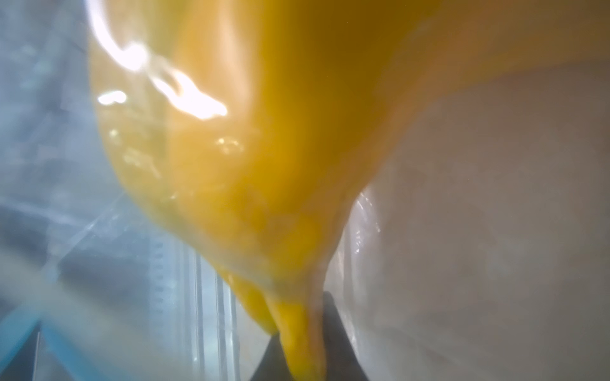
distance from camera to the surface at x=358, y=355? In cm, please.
about 12.1 centimetres
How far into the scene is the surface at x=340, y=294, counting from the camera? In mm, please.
about 130 millimetres
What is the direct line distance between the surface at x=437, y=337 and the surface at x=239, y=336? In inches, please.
about 5.4 inches
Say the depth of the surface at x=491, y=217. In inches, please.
about 3.9 inches
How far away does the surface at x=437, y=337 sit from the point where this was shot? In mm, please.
about 104 millimetres
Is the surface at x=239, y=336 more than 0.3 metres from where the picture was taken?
nope
